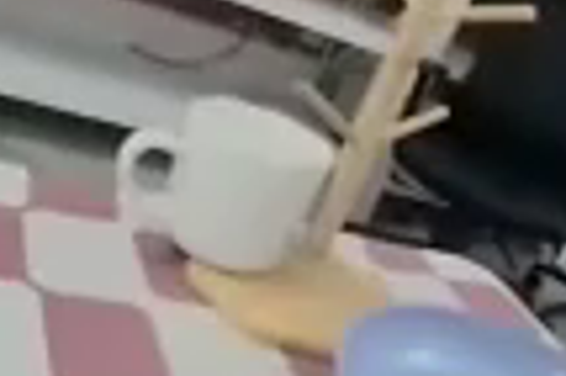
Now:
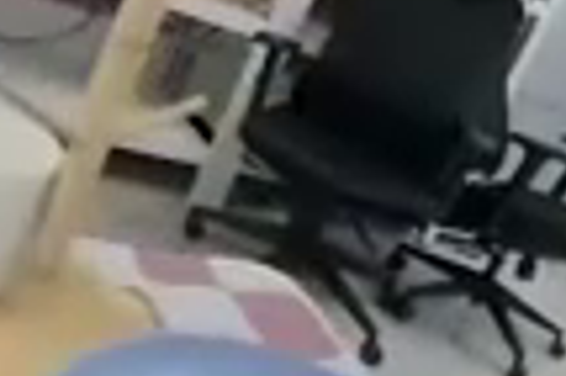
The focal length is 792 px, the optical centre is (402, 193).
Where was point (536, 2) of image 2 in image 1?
out of view
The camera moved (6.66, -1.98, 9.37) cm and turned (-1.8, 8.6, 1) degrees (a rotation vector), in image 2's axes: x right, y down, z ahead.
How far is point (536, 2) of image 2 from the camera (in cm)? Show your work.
Same point in image 1: out of view, so can't triangulate
Depth by eye ≈ 280.2 cm
